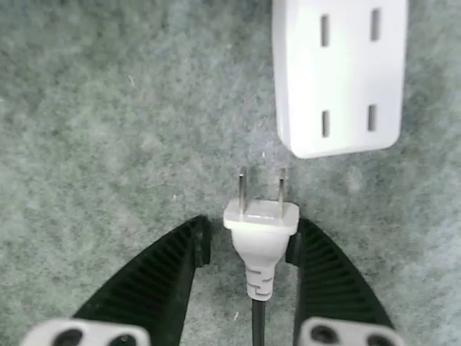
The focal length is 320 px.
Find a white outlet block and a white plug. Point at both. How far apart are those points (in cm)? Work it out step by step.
White outlet block: pixel (340, 50), depth ~ 8.2 cm
White plug: pixel (261, 226), depth ~ 11.0 cm
Gap in the image plane ~ 5.2 cm
Depth gap = 11.0 - 8.2 = 2.8 cm
Total distance = sqrt(gap in the image plane**2 + depth gap**2) = sqrt(5.2**2 + 2.8**2) = 5.9 cm
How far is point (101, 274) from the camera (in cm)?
13.0
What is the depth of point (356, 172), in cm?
11.5
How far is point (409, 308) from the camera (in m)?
0.141
